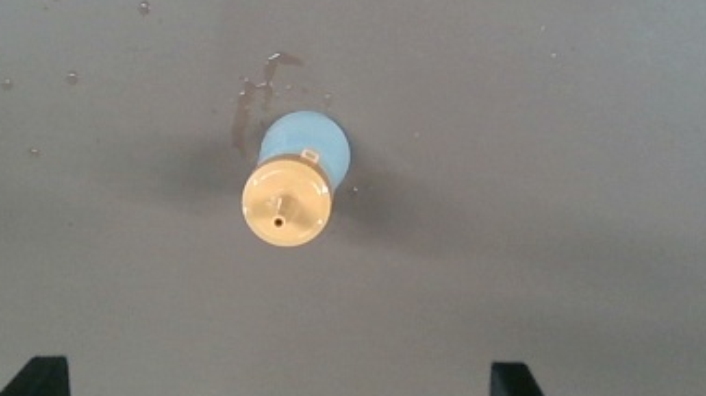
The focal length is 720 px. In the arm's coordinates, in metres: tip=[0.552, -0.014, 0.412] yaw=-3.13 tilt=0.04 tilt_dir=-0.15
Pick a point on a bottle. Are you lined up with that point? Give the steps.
Bottle: pixel (293, 184)
Going straight down, the gripper lands at: (334, 138)
Offset right in the image ≈ -0.020 m
Offset up in the image ≈ -0.008 m
Image right, in the arm's axes = (cos(yaw), sin(yaw)) = (cos(-3.13), sin(-3.13)) = (-1.000, -0.012)
Image up, in the arm's axes = (-sin(yaw), cos(yaw)) = (0.012, -1.000)
Move = offset right × image right + offset up × image up = -0.020 × (-1.000, -0.012) + (-0.008) × (0.012, -1.000) = (0.020, 0.008) m
Target = tip + move = (0.552, -0.014) + (0.020, 0.008) = (0.572, -0.006) m
Length of the move = √(0.020² + 0.008²) = 0.022 m
Lined up (within 0.02 m)? 0.022 ≥ 0.02, so no
